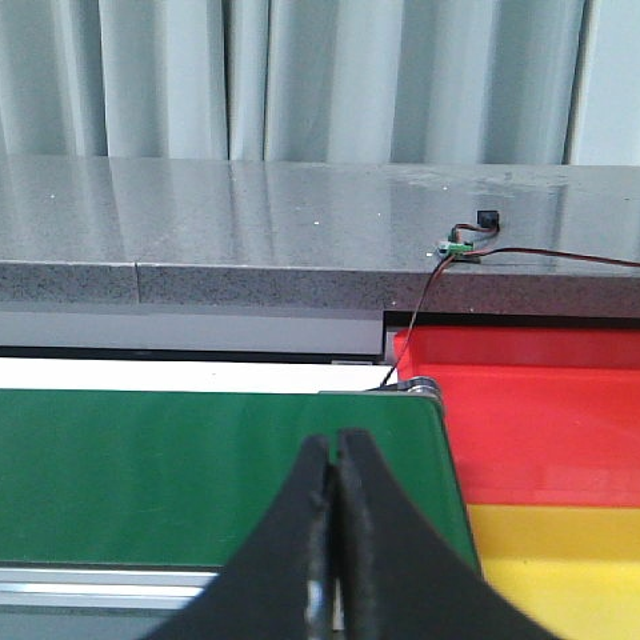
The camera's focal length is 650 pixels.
| left-right and up-down from the gripper axis to the yellow tray seen at 598,574 | 6 inches to the right / 8 inches down. |
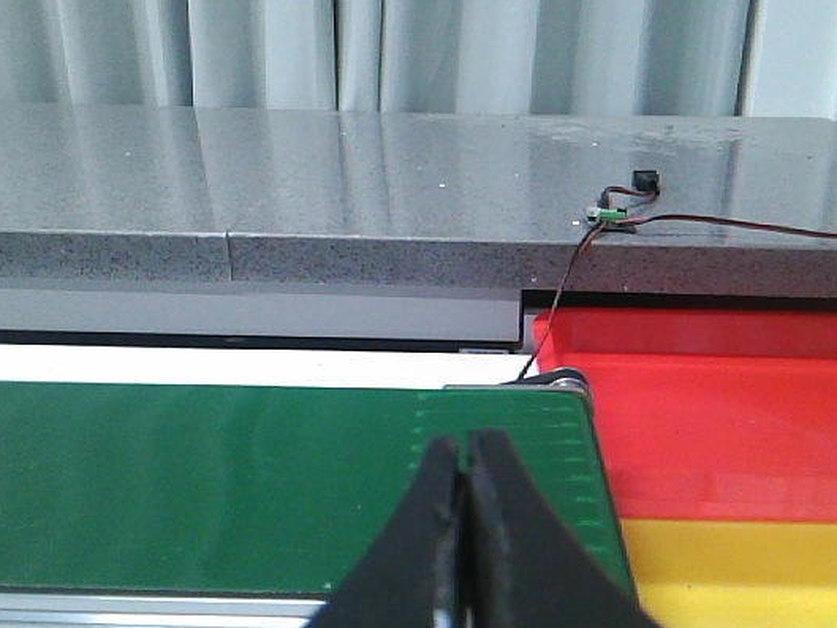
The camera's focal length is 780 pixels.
| left-right and up-down from the gripper axis to the yellow tray seen at 774,600 | 6 inches to the right / 8 inches down. |
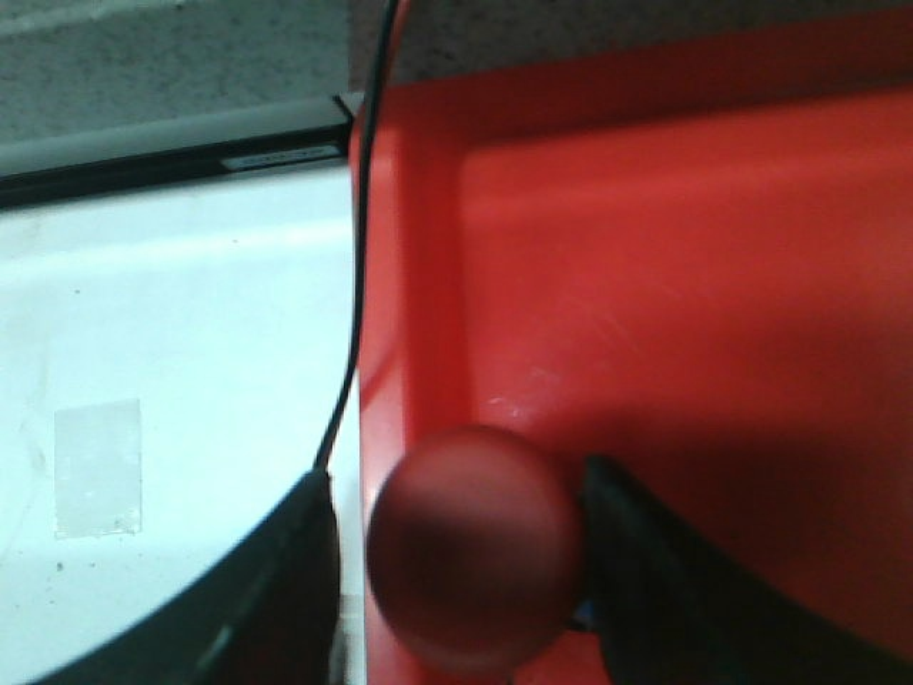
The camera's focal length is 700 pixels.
| left-right and up-down from the gripper axis to the red tray seen at 642,256 | 2 inches to the right / 1 inch up. |
